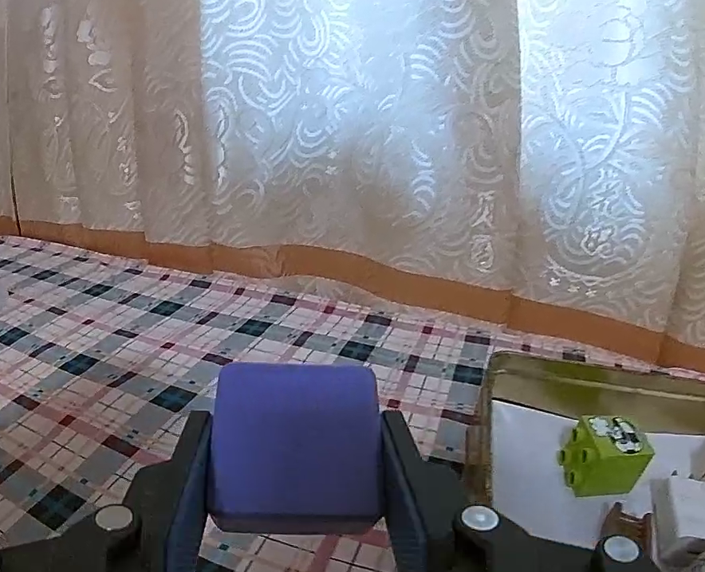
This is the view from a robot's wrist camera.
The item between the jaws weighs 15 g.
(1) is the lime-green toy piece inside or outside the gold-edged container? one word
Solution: Inside
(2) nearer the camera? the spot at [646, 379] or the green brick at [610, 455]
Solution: The green brick
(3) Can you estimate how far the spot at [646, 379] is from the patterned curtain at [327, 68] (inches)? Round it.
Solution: 14 inches
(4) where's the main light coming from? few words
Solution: from behind the curtain
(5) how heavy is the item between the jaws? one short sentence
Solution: It weighs 15 g.
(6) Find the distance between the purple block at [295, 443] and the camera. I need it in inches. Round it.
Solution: 4 inches
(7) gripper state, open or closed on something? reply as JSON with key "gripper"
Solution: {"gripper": "closed on something"}
